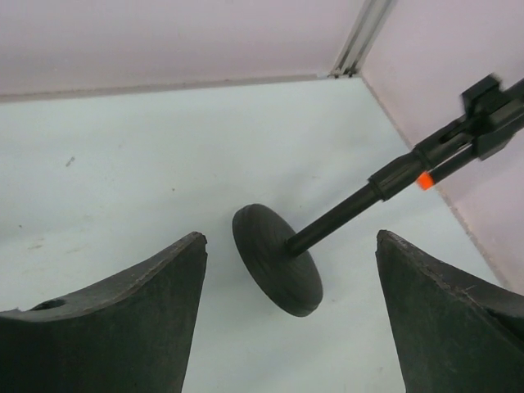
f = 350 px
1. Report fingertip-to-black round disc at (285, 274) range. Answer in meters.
About 0.14 m
